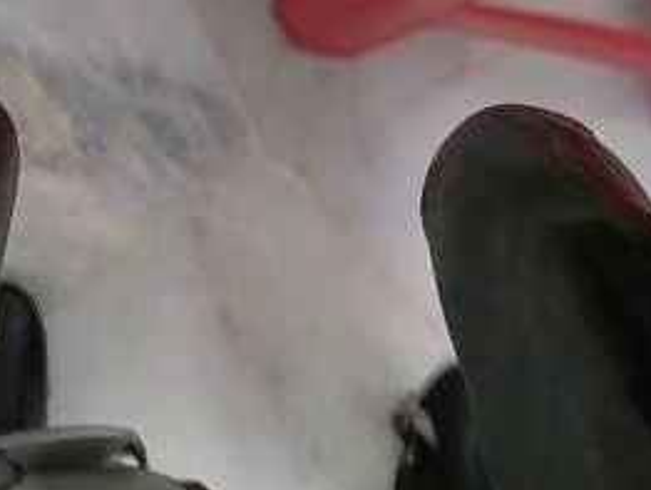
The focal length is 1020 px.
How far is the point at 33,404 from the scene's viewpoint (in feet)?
2.050

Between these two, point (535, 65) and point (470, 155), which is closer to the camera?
point (470, 155)

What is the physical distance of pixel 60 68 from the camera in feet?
2.069

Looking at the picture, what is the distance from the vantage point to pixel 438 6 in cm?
54.9

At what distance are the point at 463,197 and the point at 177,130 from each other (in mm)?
566

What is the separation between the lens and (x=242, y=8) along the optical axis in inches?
26.06

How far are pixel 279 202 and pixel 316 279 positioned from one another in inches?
2.22

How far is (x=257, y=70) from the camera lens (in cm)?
66.6

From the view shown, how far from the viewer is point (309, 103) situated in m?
0.677

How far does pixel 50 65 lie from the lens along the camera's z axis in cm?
62.9

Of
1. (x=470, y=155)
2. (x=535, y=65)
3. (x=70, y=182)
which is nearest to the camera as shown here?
(x=470, y=155)

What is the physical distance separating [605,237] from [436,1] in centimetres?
47.8

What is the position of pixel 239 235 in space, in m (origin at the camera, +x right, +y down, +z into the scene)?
(-0.058, -0.006, 0.668)

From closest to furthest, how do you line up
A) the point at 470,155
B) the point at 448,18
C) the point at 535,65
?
the point at 470,155 < the point at 448,18 < the point at 535,65

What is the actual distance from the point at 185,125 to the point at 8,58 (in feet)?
0.402

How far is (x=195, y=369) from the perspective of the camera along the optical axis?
66.5 centimetres

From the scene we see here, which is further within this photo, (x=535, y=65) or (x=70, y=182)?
(x=535, y=65)

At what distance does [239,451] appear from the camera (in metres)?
0.676

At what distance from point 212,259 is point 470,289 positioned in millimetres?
571

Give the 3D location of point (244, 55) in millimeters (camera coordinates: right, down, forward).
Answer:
(-54, -124, 664)

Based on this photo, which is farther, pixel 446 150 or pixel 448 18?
pixel 448 18

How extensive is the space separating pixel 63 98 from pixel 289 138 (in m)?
0.151

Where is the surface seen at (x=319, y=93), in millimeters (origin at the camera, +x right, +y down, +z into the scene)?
(-5, -101, 679)
